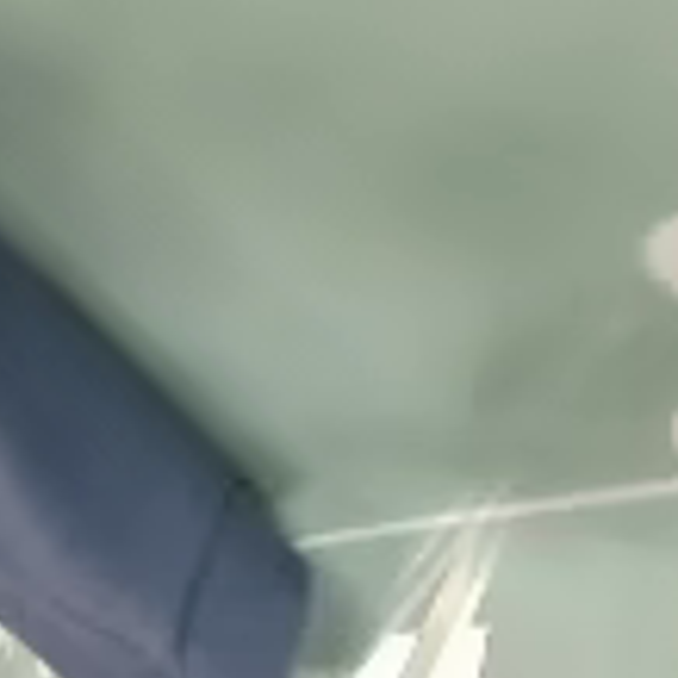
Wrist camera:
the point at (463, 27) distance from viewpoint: 6.6 in
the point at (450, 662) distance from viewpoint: 8.4 in
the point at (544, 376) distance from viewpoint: 7.3 in
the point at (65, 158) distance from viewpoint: 8.0 in
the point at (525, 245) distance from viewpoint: 7.0 in
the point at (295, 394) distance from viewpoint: 8.0 in
